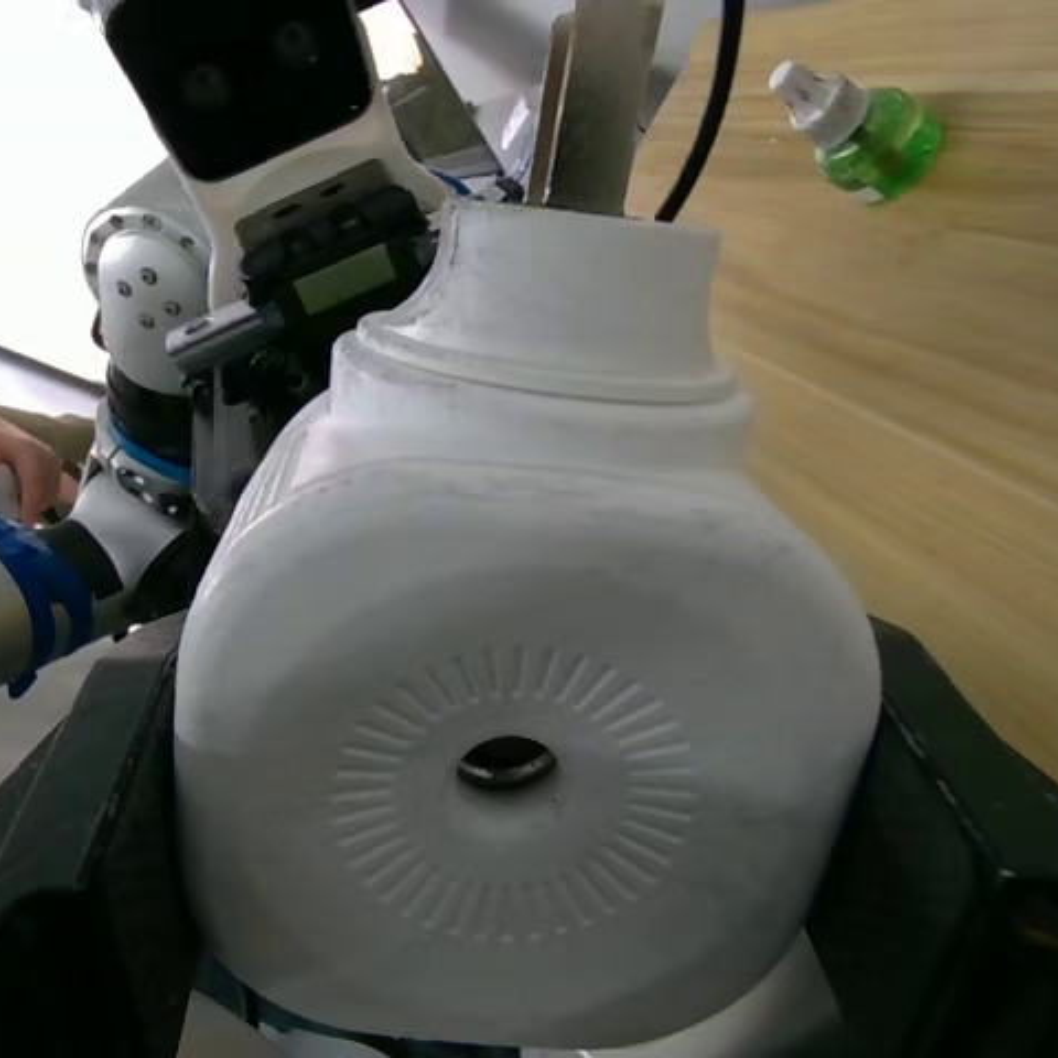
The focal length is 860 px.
the capless green bottle @ (876, 137) major axis length: 3.2 in
the capless green bottle @ (876, 137) camera distance: 14.9 in
